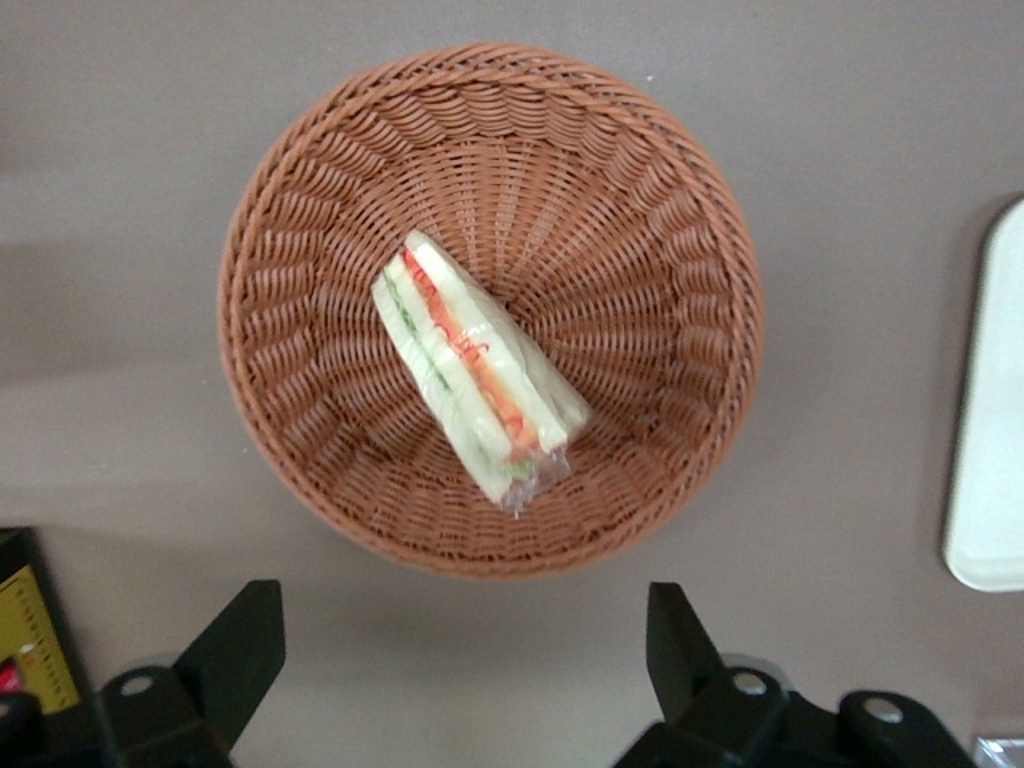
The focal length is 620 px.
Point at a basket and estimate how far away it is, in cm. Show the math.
Location: (640, 240)
Endpoints: (218, 311), (760, 311)
Size in the image = 760 - 218 = 542 px
Actual size: about 28.5 cm
Depth = focal length * actual size / size in the image = 620 * 28.5 / 542 = 32.6 cm
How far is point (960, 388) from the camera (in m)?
0.386
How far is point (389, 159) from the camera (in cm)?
34.1
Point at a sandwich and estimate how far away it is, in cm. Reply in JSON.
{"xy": [474, 373], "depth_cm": 29.2}
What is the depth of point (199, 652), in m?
0.115
